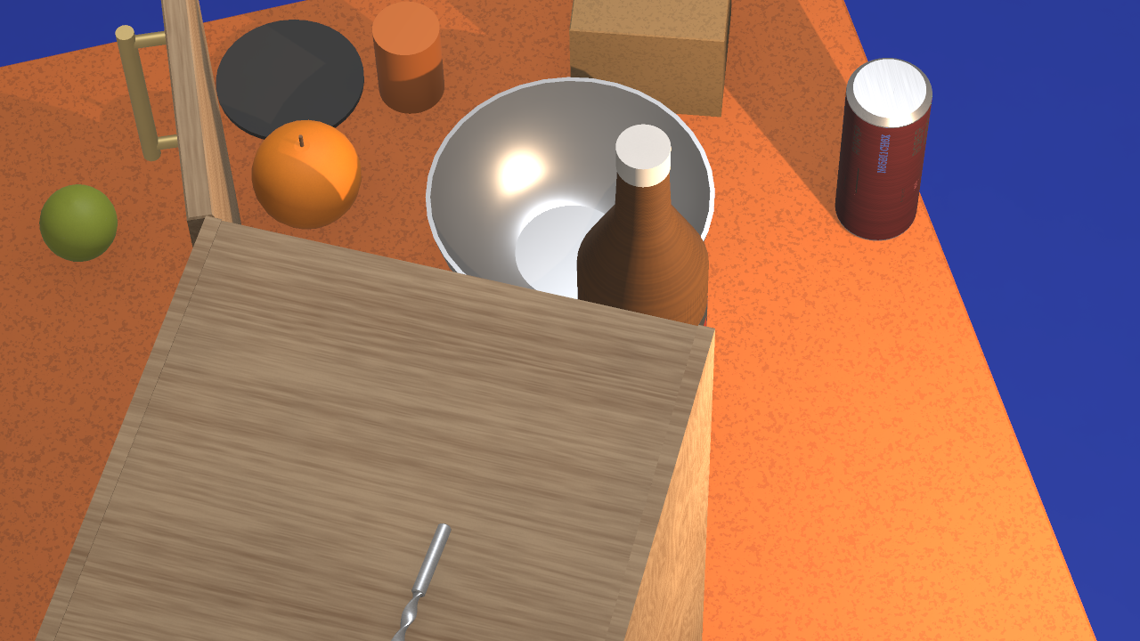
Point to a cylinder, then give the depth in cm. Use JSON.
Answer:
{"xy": [408, 57], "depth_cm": 202.9}

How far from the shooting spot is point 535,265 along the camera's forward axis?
2011mm

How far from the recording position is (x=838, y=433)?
194.6 centimetres

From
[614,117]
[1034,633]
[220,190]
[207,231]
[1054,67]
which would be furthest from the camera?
[1054,67]

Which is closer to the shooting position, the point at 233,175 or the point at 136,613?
the point at 136,613

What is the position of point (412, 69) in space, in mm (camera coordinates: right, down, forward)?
(-103, -164, 2041)

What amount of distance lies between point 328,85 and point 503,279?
0.651 ft

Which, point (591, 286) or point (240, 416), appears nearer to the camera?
point (240, 416)

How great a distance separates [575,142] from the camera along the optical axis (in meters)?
2.034

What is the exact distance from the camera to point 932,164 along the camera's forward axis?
3.088 m

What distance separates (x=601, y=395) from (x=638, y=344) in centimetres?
3.4

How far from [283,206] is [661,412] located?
54.2 cm

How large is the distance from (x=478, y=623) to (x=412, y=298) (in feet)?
0.602

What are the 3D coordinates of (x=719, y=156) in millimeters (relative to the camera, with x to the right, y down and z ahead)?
(98, -108, 2059)

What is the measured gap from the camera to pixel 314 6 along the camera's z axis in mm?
2131

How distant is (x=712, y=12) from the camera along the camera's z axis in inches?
79.41

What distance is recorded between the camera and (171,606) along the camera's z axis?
1.464 meters

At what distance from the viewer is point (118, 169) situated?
206.2 cm

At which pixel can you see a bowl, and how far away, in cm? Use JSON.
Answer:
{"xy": [548, 178], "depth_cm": 203.8}
